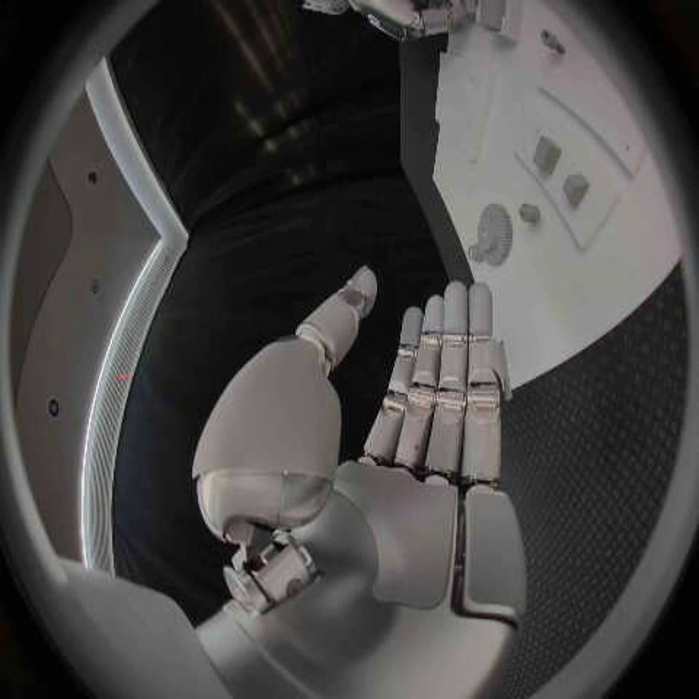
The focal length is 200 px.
Question: quick q: the spot at column 340, row 178 under 200 cm from the cam?
Answer: yes

Question: Estimate the distance from the camera to the spot at column 437, row 227. Give it in cm. Roughly is fine. Digits only.
Answer: 36

Question: distance camera the spot at column 195, row 229
Give it in cm. Roughly is fine. Digits only.
Answer: 150

Question: In this picture, how far from the camera is the spot at column 208, row 280? Give it in cm. Roughly is fine. Digits only.
Answer: 107

Question: Where along the depth axis is the spot at column 494, row 223, counting from the camera? Give it in cm. Roughly is fine. Digits only.
Answer: 18

Question: Of the two, the spot at column 289, row 316 and the spot at column 491, row 165, which one is farther back?
Answer: spot at column 289, row 316

Question: Let me check the distance from the spot at column 340, row 178 to the spot at column 494, row 223. Give it in cm. Roughly is fine. Digits only.
Answer: 110

